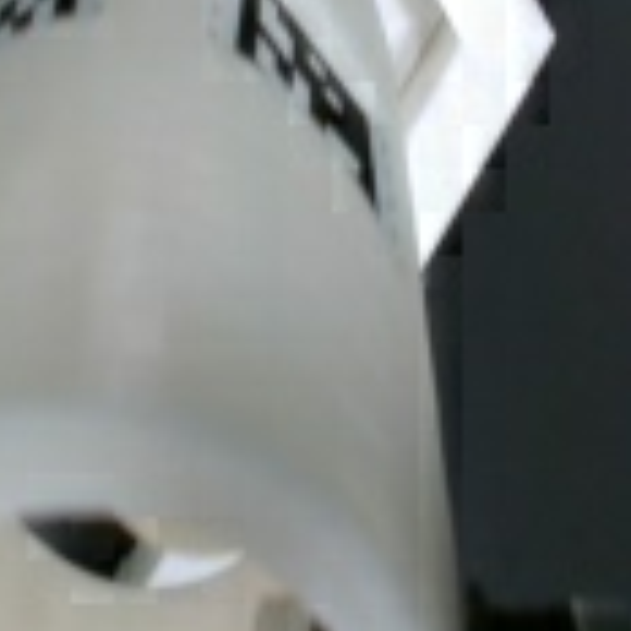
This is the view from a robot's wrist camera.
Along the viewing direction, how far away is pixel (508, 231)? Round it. 11 in
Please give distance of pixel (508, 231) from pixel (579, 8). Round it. 2 in
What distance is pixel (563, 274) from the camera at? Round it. 11 in
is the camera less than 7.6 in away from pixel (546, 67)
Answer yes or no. no
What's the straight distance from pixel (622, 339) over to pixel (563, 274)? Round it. 1 in
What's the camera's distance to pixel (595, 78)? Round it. 11 in
